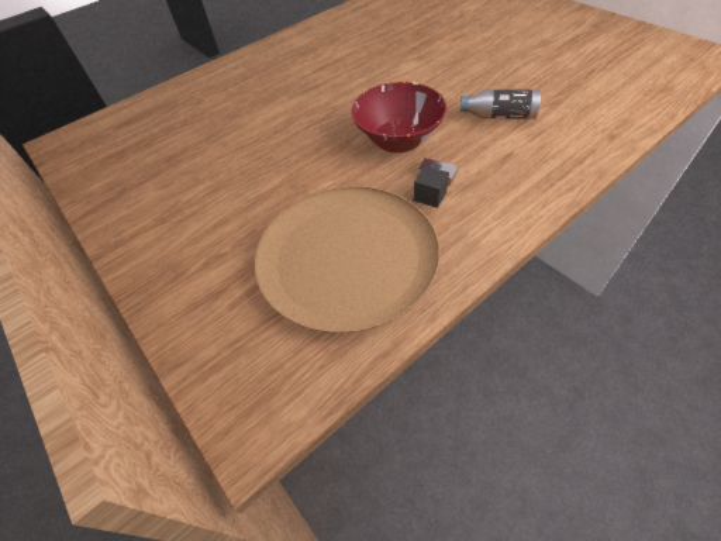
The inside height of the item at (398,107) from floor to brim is 5.8 centimeters.
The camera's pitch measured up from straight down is 37°.
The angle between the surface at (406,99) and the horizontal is 59°.
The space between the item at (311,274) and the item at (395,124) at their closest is 9.1 centimeters.
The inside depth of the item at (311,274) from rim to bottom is 1.7 centimeters.
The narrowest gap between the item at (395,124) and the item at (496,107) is 5.2 centimeters.
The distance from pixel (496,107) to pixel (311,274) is 47.5 centimeters.
